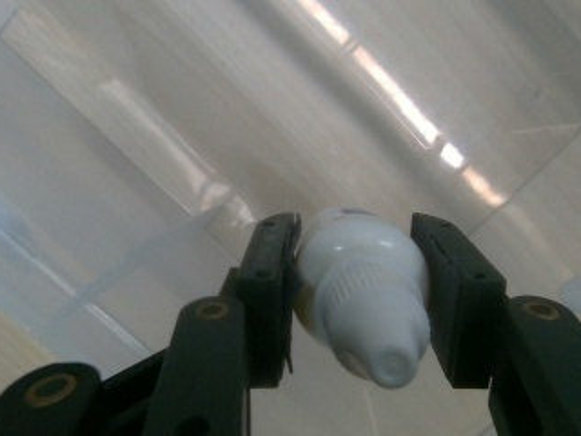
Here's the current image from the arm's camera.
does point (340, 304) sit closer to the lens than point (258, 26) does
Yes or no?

Yes

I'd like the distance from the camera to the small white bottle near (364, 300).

7.1 cm

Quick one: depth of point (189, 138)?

18.2 cm

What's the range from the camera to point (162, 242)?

19.3 cm

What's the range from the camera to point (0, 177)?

19.2 cm

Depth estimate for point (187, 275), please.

19.5 cm

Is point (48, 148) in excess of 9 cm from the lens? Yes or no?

Yes

